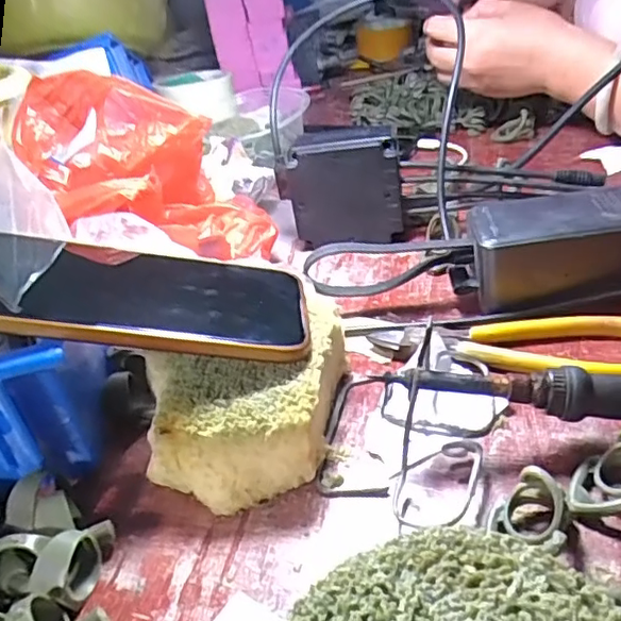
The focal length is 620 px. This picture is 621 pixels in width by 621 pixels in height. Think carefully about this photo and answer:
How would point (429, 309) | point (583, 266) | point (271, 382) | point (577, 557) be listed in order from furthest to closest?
point (429, 309)
point (583, 266)
point (271, 382)
point (577, 557)

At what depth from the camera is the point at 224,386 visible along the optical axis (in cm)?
27.4

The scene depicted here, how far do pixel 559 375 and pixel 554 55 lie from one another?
0.363 m

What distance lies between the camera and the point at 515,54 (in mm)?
514

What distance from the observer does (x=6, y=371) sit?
0.829 feet

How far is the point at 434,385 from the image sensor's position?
0.262m

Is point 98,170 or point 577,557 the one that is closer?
point 577,557

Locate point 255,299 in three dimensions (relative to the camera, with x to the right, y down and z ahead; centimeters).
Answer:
(-2.6, -0.5, 29.6)

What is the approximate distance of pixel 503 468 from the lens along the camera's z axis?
10.32 inches

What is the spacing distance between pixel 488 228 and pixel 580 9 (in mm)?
362

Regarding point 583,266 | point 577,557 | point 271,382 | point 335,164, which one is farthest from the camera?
point 335,164

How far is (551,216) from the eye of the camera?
0.335 metres

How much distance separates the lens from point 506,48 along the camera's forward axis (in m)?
0.512

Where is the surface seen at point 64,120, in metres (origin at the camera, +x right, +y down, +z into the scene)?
(-0.150, -0.116, 0.379)

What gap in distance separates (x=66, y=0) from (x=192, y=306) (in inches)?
19.53

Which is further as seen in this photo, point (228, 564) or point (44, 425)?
point (44, 425)

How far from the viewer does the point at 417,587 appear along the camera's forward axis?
17.5cm

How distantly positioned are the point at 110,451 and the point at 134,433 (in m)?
0.015

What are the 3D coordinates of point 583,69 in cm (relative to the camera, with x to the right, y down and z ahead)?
(22.8, -20.1, 51.6)

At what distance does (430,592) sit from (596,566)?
8.2 cm

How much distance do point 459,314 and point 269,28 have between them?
21.03 inches

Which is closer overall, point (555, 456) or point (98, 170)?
point (555, 456)

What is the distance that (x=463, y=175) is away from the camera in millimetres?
425
